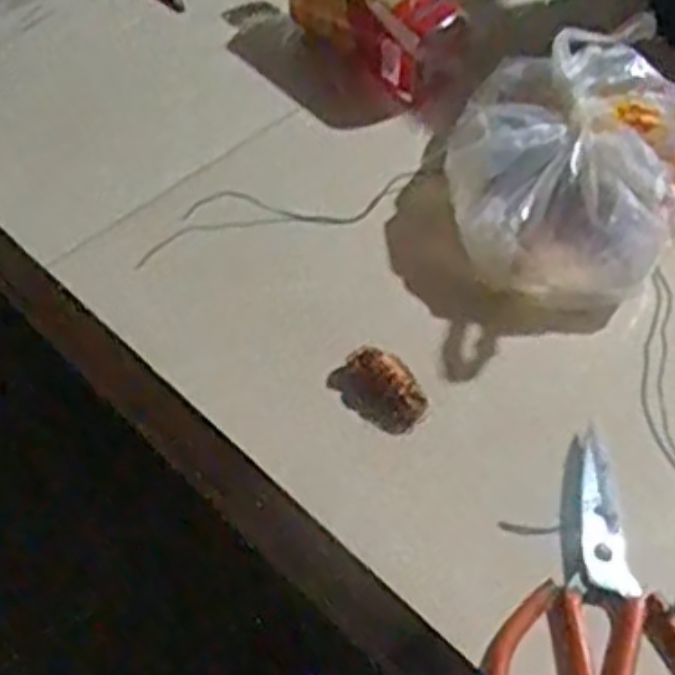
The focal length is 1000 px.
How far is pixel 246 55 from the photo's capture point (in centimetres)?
84.0

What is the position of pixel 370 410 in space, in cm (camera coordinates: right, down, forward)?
(2.0, 4.4, 60.6)

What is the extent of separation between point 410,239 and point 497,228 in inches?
3.06

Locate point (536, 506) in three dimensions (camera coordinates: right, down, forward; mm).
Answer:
(111, 94, 564)

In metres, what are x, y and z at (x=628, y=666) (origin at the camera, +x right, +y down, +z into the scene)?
(0.146, 0.165, 0.504)

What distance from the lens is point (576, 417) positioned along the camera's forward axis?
1.967ft

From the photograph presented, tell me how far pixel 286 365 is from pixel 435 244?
0.461 feet

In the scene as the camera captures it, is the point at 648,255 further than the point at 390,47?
No

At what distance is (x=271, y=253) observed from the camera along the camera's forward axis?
68.7 cm

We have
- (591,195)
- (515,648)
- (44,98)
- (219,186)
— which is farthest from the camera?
(44,98)

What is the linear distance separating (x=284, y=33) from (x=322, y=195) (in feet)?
0.640

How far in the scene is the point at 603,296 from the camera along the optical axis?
0.648 m

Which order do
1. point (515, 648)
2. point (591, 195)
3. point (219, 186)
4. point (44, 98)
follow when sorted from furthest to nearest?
point (44, 98), point (219, 186), point (591, 195), point (515, 648)

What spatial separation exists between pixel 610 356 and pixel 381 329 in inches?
5.58

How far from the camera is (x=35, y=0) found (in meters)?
0.871

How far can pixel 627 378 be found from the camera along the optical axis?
617mm

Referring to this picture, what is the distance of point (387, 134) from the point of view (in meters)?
0.755

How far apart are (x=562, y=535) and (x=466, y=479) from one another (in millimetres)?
62

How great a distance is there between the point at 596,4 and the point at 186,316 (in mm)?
460

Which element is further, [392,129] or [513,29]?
[513,29]

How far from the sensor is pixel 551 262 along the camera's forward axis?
0.629 metres

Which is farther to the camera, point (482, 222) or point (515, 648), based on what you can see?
point (482, 222)

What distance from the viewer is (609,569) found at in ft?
1.748
